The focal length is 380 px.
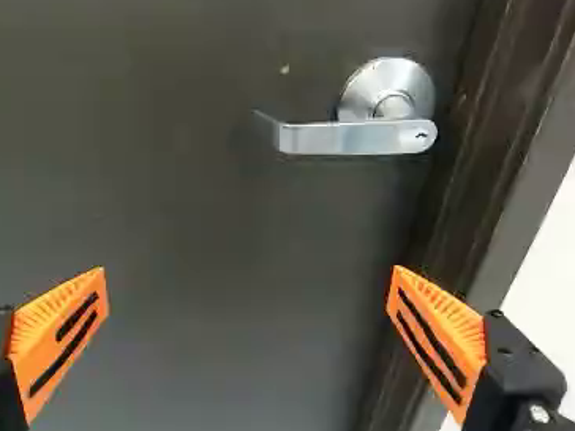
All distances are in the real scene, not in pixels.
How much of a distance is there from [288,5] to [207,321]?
0.361m

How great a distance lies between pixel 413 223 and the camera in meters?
0.432

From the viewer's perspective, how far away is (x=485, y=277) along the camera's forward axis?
364 mm

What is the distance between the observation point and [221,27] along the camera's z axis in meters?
0.296

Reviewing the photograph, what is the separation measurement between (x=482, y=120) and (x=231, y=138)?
0.214m

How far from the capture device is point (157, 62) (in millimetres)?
301

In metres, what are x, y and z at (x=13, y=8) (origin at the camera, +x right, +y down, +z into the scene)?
(-0.217, -0.164, 0.263)

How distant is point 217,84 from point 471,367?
0.276 metres

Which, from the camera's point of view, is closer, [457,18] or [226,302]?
[457,18]

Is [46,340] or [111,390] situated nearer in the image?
[46,340]

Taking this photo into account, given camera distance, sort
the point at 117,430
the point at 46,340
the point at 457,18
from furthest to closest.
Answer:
the point at 117,430 > the point at 457,18 > the point at 46,340

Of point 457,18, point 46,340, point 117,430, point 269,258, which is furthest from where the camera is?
point 117,430

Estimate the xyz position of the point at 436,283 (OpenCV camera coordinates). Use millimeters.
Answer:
(149, 68, 410)

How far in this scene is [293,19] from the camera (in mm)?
302

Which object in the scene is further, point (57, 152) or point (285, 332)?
point (285, 332)

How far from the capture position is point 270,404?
1.886 feet

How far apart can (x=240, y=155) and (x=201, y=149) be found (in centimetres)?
3.8

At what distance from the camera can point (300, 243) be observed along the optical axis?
426 millimetres

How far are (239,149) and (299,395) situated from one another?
1.295 feet

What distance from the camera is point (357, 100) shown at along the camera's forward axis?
338 millimetres

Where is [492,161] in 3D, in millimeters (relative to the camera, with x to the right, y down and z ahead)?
(164, -44, 327)

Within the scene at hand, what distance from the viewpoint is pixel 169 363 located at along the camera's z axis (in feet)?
1.641

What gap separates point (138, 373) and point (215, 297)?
0.173m
